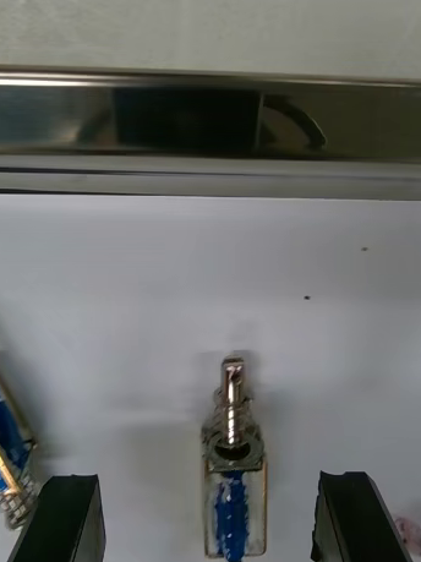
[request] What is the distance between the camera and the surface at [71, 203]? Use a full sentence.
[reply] From the lens, the surface at [71, 203] is about 3.9 inches away.
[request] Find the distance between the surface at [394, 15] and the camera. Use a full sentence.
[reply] The camera sees the surface at [394, 15] at a depth of 3.6 inches.
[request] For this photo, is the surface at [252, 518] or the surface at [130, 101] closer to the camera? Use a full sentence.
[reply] Of the surface at [252, 518] and the surface at [130, 101], nearest the camera position is the surface at [130, 101].
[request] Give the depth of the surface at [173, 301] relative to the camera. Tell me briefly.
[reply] The depth of the surface at [173, 301] is 4.3 inches.
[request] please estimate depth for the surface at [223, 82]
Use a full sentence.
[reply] The distance between the lens and the surface at [223, 82] is 2.6 inches.
